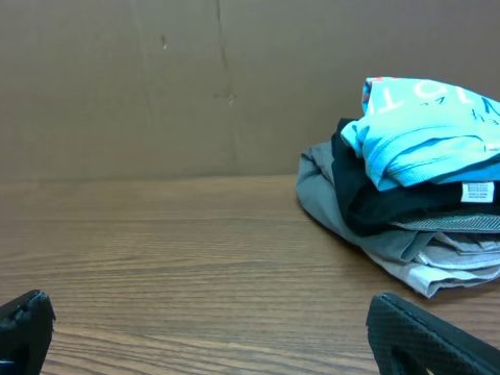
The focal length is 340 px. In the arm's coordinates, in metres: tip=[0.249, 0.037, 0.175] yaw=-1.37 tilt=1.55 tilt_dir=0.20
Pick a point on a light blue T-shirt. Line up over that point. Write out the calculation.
Light blue T-shirt: pixel (435, 134)
Going straight down, the gripper lands: below the picture
Error right in the picture ≈ 0.210 m
Error up in the picture ≈ 0.242 m
Picture right, in the arm's axes = (cos(yaw), sin(yaw)) = (cos(-1.37), sin(-1.37)) = (0.199, -0.980)
Picture up, in the arm's axes = (-sin(yaw), cos(yaw)) = (0.980, 0.199)
Move = error right · picture right + error up · picture up = 0.210 · (0.199, -0.980) + 0.242 · (0.980, 0.199) = (0.279, -0.158) m
New position = tip + move = (0.249, 0.037) + (0.279, -0.158) = (0.528, -0.121) m
Distance to move = √(0.279² + (-0.158)²) = 0.321 m
Lined up before the move (within 0.02 m)? 0.321 ≥ 0.02, so no
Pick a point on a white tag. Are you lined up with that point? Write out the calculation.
White tag: pixel (477, 191)
Going straight down, the gripper lands: below the picture
Error right in the picture ≈ 0.228 m
Error up in the picture ≈ 0.199 m
Picture right, in the arm's axes = (cos(yaw), sin(yaw)) = (cos(-1.37), sin(-1.37)) = (0.199, -0.980)
Picture up, in the arm's axes = (-sin(yaw), cos(yaw)) = (0.980, 0.199)
Move = error right · picture right + error up · picture up = 0.228 · (0.199, -0.980) + 0.199 · (0.980, 0.199) = (0.240, -0.184) m
New position = tip + move = (0.249, 0.037) + (0.240, -0.184) = (0.489, -0.147) m
Distance to move = √(0.240² + (-0.184)²) = 0.302 m
Lined up (within 0.02 m)? 0.302 ≥ 0.02, so no
